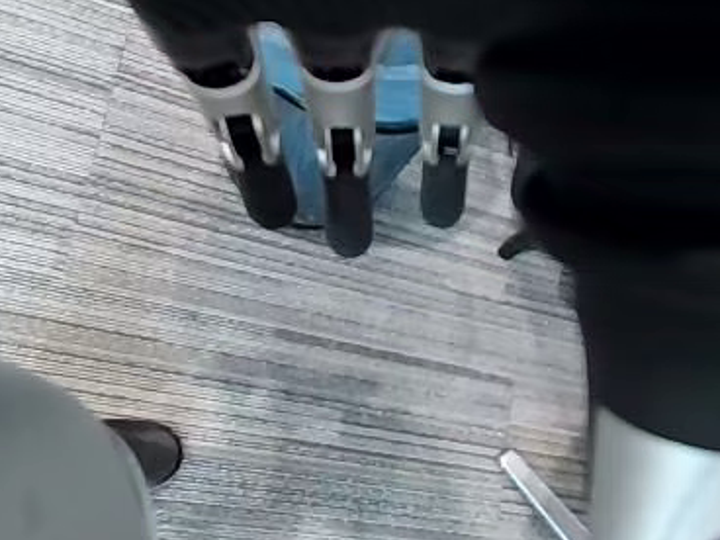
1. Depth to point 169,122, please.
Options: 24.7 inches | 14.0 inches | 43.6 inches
24.7 inches
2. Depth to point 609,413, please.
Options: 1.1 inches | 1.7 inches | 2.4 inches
2.4 inches
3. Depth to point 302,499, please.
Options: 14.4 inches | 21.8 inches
21.8 inches
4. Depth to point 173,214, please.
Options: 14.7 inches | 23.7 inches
23.7 inches
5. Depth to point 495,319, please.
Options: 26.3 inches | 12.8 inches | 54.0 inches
26.3 inches
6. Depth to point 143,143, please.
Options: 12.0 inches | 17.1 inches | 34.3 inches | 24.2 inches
24.2 inches
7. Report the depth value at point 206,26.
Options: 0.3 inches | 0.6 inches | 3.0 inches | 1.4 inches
3.0 inches
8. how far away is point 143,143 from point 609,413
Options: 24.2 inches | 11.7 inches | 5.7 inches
24.2 inches
